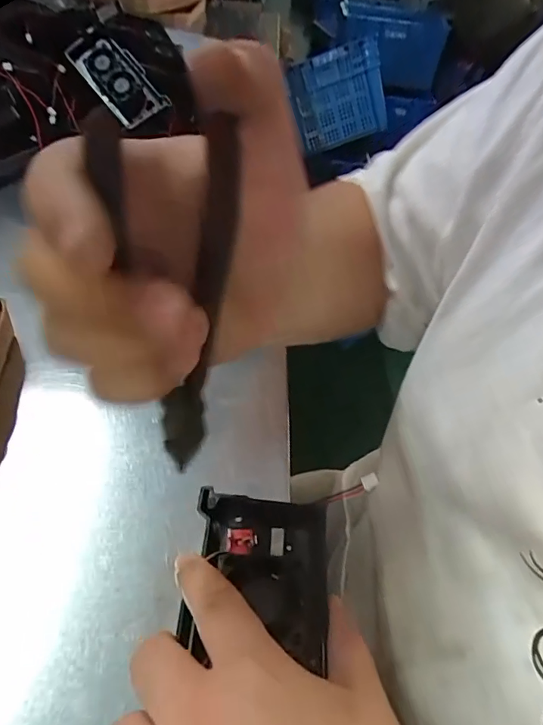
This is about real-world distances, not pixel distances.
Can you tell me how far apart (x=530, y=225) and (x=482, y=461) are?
0.370 feet

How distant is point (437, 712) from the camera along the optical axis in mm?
218

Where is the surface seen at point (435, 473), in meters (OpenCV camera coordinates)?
(0.092, 0.062, 0.266)

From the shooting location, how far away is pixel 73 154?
11.5 cm

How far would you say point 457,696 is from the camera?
0.706 feet

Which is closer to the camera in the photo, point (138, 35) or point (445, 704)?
point (445, 704)

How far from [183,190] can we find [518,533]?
0.652 feet

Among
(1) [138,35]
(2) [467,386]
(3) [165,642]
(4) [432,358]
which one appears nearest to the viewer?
(3) [165,642]

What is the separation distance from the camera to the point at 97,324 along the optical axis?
0.13m

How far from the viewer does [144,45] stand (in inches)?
25.29

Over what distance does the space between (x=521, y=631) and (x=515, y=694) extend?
0.079 feet

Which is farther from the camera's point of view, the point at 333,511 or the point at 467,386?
the point at 333,511

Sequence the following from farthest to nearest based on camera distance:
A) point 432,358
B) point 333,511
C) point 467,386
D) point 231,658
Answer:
point 333,511
point 432,358
point 467,386
point 231,658

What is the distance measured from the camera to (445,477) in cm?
25.7

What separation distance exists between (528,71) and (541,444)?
0.588 ft

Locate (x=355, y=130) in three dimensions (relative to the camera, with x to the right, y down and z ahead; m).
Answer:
(0.314, -0.871, 1.793)

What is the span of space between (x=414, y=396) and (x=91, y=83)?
63.7 centimetres

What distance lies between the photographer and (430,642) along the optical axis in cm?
24.1

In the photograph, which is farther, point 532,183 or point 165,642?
point 532,183

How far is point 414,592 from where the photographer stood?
0.26m

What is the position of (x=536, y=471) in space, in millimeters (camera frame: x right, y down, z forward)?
(112, 46, 202)

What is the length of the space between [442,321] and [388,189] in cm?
11.5

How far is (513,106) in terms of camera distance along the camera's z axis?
23.5cm
